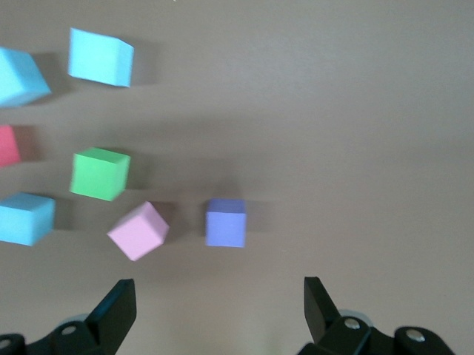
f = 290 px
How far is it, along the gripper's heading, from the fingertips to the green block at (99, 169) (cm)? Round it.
27 centimetres

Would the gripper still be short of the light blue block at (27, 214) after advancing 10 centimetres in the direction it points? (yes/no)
yes

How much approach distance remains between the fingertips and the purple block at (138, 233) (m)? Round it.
0.28 metres

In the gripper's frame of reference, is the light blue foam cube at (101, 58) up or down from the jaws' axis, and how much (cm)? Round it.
up 19 centimetres

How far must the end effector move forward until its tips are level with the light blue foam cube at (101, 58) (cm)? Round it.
24 centimetres

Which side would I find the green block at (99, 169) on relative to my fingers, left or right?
left

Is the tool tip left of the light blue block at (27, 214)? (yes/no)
no

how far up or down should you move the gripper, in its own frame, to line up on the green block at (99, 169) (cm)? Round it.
up 4 centimetres

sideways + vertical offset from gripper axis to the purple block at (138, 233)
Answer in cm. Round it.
left 14 centimetres, down 6 centimetres

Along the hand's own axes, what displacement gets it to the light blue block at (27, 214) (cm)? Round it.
left 32 centimetres, down 3 centimetres, forward 28 centimetres

